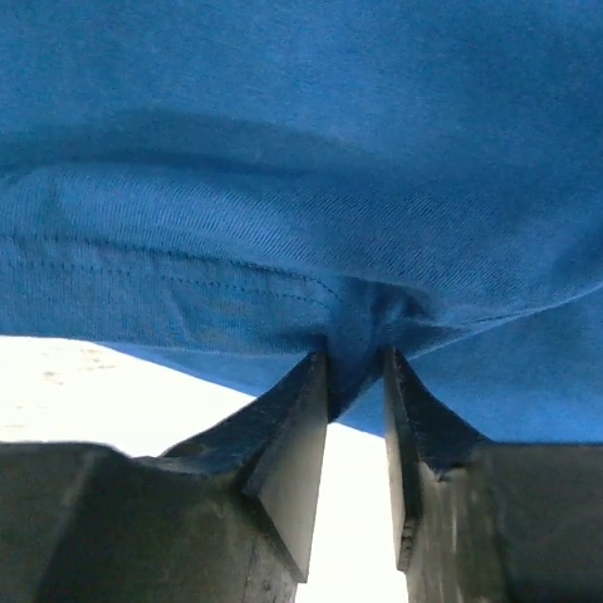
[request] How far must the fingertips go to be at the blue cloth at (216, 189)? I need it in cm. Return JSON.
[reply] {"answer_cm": 6.3}
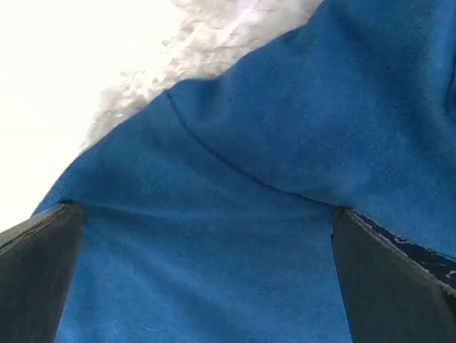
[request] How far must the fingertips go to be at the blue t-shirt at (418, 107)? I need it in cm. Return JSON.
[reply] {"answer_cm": 7.6}
